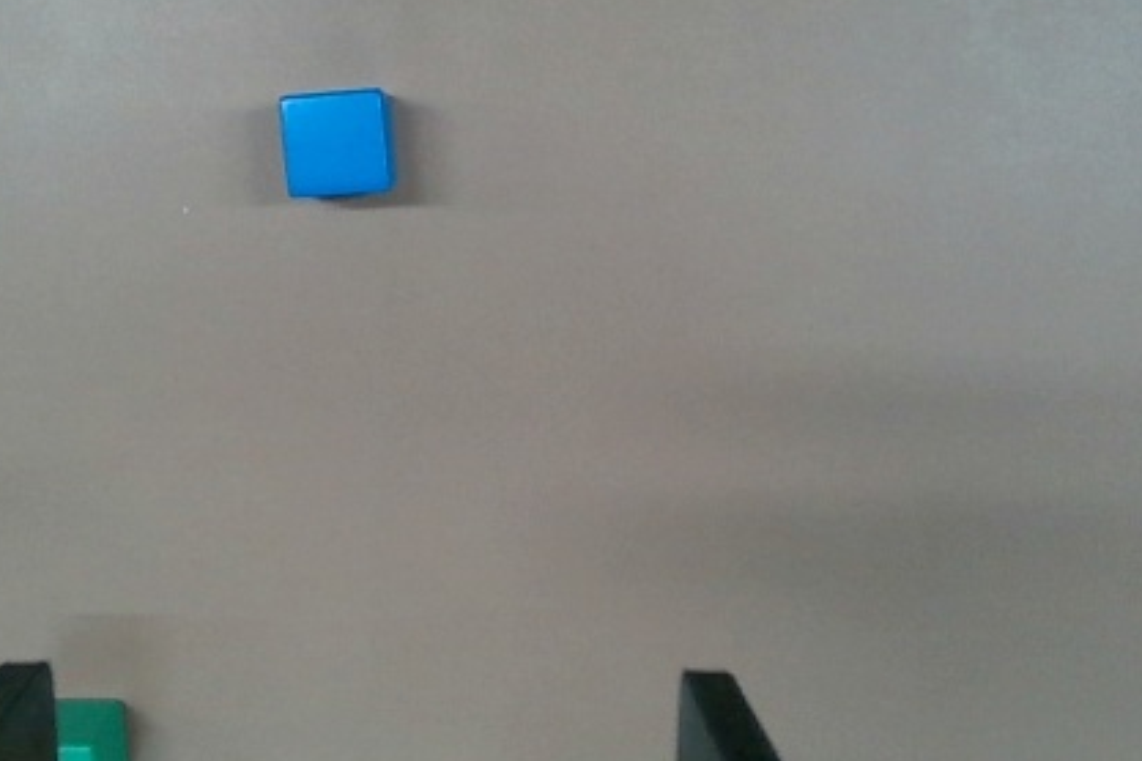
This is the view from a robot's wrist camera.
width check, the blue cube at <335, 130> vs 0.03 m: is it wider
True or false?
True.

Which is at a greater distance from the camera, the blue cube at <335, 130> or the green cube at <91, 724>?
The green cube.

